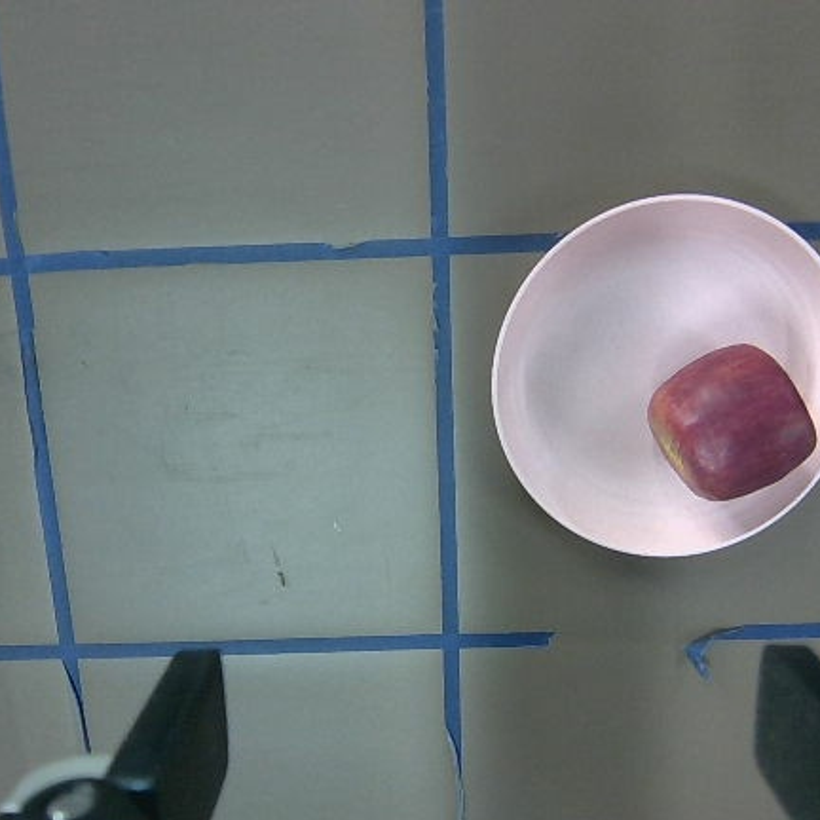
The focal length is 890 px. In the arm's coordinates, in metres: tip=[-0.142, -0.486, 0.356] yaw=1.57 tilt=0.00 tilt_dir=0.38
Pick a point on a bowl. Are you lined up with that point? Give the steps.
Bowl: at (665, 279)
Spot straight below the gripper: (458, 391)
Offset right in the picture: about 0.112 m
Offset up in the picture: about 0.061 m
Picture right, in the arm's axes = (cos(yaw), sin(yaw)) = (cos(1.57), sin(1.57)) = (0.001, 1.000)
Picture up, in the arm's axes = (-sin(yaw), cos(yaw)) = (-1.000, 0.001)
Move = offset right * picture right + offset up * picture up = 0.112 * (0.001, 1.000) + 0.061 * (-1.000, 0.001) = (-0.061, 0.112) m
New position = tip + move = (-0.142, -0.486) + (-0.061, 0.112) = (-0.203, -0.374) m
Distance to move = sqrt((-0.061)^2 + 0.112^2) = 0.128 m
Lined up (within 0.02 m)? 0.128 >= 0.02, so no
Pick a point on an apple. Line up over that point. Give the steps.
Apple: at (733, 426)
Spot straight below the gripper: (458, 391)
Offset right in the picture: about 0.131 m
Offset up in the picture: about -0.007 m
Picture right, in the arm's axes = (cos(yaw), sin(yaw)) = (cos(1.57), sin(1.57)) = (0.001, 1.000)
Picture up, in the arm's axes = (-sin(yaw), cos(yaw)) = (-1.000, 0.001)
Move = offset right * picture right + offset up * picture up = 0.131 * (0.001, 1.000) + (-0.007) * (-1.000, 0.001) = (0.007, 0.131) m
New position = tip + move = (-0.142, -0.486) + (0.007, 0.131) = (-0.135, -0.355) m
Distance to move = sqrt(0.007^2 + 0.131^2) = 0.131 m
Lined up before the move (within 0.02 m)? 0.131 >= 0.02, so no
